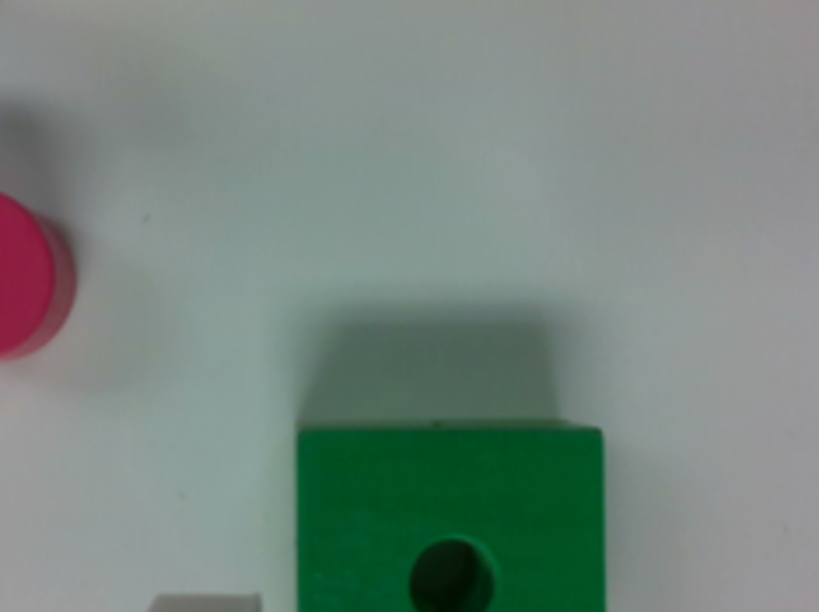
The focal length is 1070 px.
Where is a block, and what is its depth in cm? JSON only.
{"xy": [453, 571], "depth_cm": 23.3}
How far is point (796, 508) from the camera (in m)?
0.240
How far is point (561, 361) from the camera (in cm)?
23.9
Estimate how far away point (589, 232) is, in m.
0.240
